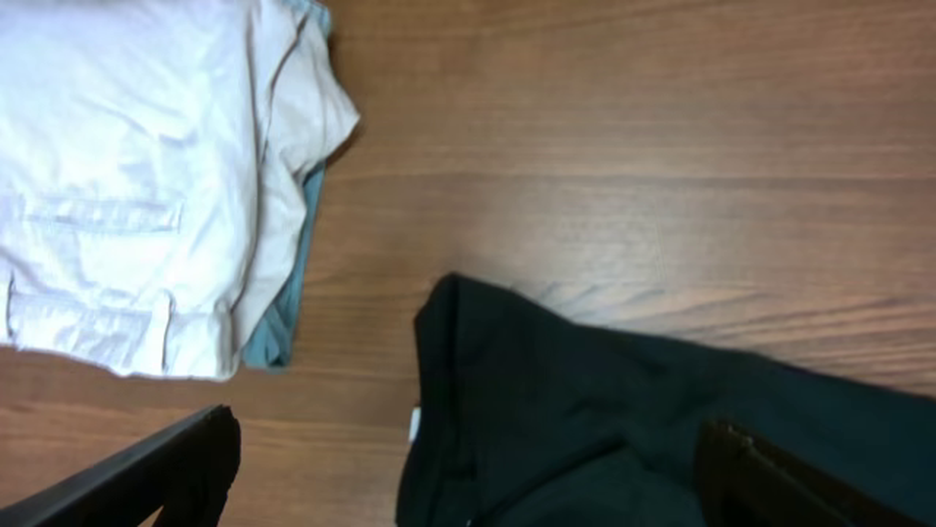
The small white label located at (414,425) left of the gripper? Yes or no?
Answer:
yes
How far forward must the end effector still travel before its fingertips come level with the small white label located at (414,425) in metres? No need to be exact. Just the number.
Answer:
0.22
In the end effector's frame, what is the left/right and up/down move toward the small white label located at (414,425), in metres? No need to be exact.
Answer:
0.04 to the left, then 0.21 down
